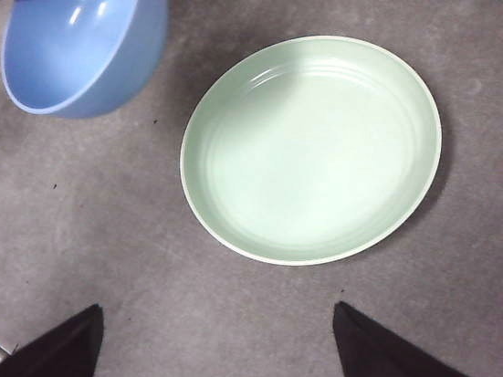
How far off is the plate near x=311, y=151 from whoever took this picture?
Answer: 34.0 cm
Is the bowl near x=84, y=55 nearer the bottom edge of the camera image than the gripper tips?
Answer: No
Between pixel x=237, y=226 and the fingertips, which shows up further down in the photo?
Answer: The fingertips
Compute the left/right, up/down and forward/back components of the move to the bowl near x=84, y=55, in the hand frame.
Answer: Left by 10.8 cm, up by 7.4 cm, forward by 25.3 cm
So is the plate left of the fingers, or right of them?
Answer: Right
